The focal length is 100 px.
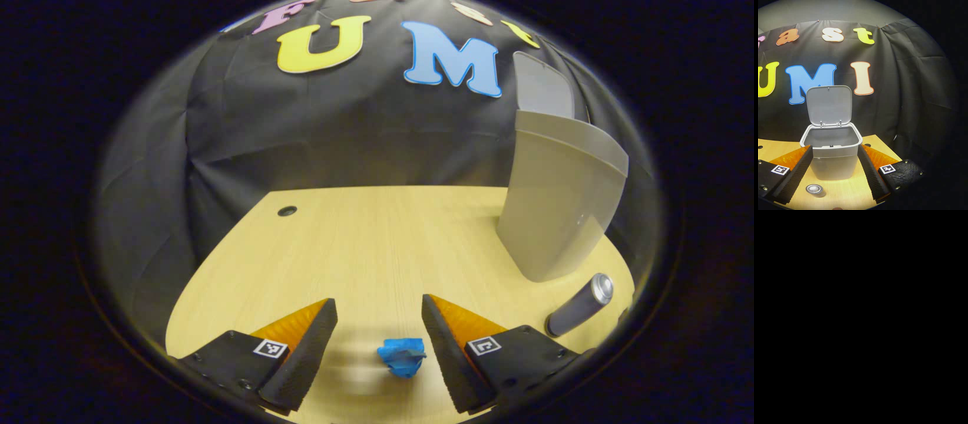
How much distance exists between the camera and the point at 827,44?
557 mm

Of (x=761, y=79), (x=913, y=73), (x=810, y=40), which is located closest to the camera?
(x=761, y=79)

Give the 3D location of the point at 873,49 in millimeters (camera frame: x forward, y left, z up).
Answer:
(757, -141, 597)

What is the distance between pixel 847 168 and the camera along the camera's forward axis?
26.8 cm

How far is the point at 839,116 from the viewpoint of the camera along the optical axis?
41.1 cm

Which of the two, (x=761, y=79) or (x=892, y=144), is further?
(x=892, y=144)

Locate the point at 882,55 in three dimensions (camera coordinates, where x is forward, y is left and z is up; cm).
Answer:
(79.7, -22.4, 54.5)

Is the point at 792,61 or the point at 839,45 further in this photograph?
the point at 839,45

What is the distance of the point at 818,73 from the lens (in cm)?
56.1

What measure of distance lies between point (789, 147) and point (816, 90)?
1.719ft

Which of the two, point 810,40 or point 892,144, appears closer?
point 810,40

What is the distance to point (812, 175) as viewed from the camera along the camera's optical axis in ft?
0.94

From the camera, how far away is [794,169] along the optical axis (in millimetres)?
53

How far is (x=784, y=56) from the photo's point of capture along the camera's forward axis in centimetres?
41.3

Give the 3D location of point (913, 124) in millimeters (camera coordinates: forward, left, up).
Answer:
(774, -484, -199)

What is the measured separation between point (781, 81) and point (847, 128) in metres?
0.57

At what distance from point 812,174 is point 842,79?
0.71 metres

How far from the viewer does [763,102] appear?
37.0 cm

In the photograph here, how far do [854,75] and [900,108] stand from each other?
566 mm

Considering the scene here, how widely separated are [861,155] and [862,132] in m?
0.69

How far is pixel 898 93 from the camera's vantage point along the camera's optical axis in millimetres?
880

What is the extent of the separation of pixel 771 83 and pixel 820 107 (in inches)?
18.59

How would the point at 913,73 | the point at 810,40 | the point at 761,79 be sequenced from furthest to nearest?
the point at 913,73, the point at 810,40, the point at 761,79
